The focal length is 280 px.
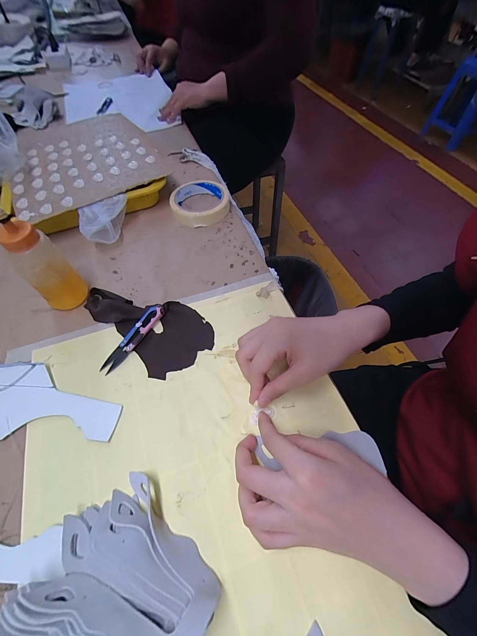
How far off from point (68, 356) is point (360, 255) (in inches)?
55.01

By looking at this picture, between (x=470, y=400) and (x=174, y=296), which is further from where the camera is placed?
(x=174, y=296)

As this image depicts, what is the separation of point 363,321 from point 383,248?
1313 mm

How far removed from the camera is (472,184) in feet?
5.400

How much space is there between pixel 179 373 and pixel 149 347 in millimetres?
50

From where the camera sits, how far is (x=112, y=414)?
0.936ft

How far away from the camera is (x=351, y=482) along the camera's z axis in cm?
20.5

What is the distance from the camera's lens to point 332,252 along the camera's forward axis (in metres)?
1.412

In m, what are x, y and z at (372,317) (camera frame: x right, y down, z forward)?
(0.143, -0.001, 0.294)

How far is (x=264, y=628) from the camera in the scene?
0.203 meters

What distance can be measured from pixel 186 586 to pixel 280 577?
73 mm

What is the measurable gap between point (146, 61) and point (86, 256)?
943 mm

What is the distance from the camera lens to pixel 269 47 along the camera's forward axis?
2.312 ft

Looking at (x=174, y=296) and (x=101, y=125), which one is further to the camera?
(x=101, y=125)

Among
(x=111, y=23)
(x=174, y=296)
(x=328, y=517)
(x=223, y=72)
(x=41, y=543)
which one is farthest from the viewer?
(x=111, y=23)

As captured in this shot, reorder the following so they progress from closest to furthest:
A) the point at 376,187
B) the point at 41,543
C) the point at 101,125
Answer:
the point at 41,543 < the point at 101,125 < the point at 376,187

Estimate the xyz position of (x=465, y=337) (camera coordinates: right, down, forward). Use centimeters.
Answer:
(23.6, 2.1, 28.8)

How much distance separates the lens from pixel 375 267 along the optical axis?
1.343 meters

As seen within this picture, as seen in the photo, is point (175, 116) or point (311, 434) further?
point (175, 116)

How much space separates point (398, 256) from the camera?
1.354 meters

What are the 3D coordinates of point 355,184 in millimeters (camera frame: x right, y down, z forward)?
(771, -880, 1823)

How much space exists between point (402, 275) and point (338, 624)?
4.422 feet

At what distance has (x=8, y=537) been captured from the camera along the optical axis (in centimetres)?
23.4
